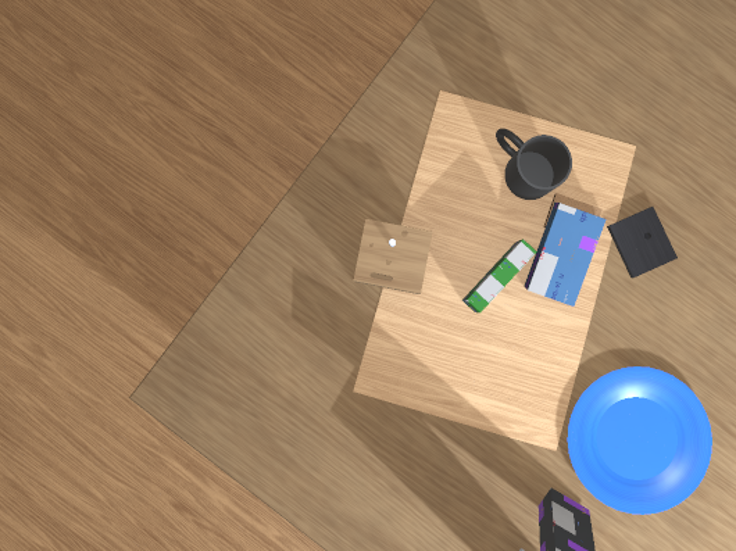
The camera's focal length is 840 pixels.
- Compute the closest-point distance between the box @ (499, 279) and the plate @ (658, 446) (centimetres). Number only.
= 17
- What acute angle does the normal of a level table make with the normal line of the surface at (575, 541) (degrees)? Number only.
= 71
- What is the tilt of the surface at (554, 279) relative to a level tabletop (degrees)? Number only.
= 8
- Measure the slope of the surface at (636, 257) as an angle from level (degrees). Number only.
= 0
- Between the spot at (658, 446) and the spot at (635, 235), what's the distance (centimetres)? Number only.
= 27
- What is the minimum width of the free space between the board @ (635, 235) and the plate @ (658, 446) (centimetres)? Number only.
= 11
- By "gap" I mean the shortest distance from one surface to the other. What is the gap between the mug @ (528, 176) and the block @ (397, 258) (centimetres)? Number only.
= 12
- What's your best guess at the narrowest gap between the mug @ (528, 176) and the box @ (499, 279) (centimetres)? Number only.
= 6
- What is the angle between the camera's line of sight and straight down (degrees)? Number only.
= 2
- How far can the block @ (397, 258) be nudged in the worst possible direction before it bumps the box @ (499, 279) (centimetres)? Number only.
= 6
